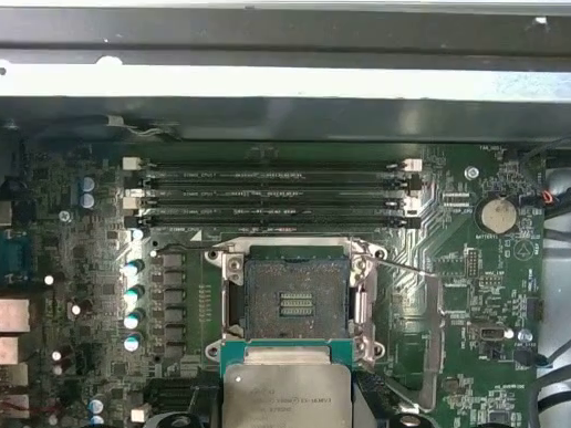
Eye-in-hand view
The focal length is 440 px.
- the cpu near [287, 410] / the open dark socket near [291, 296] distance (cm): 10.4
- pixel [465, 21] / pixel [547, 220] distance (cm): 22.2
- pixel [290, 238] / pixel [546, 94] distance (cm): 16.2
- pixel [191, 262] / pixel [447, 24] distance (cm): 18.6
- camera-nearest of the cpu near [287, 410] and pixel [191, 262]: cpu near [287, 410]
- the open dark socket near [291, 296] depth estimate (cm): 24.9
